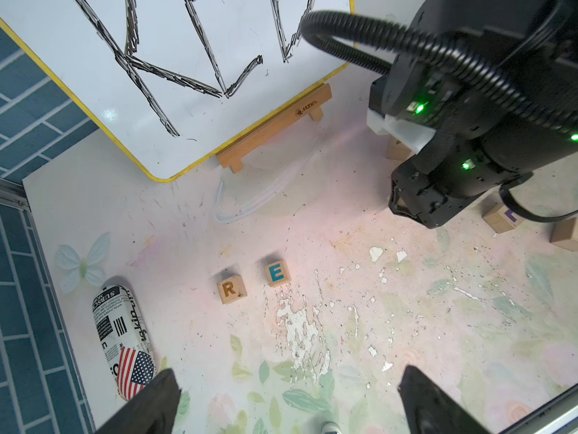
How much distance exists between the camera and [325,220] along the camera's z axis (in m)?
0.372

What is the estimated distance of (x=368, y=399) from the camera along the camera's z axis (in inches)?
12.06

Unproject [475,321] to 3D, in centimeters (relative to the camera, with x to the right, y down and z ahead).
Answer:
(24.6, 13.0, 31.4)

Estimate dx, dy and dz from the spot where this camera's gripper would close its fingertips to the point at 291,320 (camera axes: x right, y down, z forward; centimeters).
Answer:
(0.4, 8.5, 25.0)

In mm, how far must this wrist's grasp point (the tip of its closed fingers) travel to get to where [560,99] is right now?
159

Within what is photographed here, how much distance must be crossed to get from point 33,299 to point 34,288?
21 mm

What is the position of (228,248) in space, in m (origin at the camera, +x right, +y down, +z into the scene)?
(-0.096, 0.048, 0.381)

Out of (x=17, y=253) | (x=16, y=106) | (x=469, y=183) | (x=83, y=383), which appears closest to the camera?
(x=469, y=183)

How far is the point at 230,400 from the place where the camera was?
32.7 cm

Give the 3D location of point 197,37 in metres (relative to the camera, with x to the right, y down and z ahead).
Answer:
(-0.104, -0.187, 0.285)

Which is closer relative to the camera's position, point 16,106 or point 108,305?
point 108,305

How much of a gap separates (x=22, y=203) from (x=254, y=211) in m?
0.488

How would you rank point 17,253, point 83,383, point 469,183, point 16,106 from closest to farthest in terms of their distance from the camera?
1. point 469,183
2. point 83,383
3. point 16,106
4. point 17,253

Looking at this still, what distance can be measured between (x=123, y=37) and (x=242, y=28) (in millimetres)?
126

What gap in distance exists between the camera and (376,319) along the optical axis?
329 millimetres

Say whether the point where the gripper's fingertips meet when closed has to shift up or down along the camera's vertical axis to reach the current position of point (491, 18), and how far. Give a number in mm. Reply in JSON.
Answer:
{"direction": "up", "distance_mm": 139}

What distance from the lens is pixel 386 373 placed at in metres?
0.311

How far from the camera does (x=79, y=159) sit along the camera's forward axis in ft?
1.514

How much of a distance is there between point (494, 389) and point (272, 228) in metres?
0.350

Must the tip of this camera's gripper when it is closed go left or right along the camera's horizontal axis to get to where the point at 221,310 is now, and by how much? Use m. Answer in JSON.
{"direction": "left", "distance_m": 0.102}

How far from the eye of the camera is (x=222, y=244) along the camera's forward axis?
384 millimetres

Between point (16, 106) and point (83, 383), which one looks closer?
point (83, 383)

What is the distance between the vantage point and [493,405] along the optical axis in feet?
0.949

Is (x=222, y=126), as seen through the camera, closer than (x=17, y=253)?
Yes

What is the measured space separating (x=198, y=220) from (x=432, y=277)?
36.2 cm

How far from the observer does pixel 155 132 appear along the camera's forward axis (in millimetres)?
322

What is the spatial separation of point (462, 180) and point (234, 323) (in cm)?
32.2
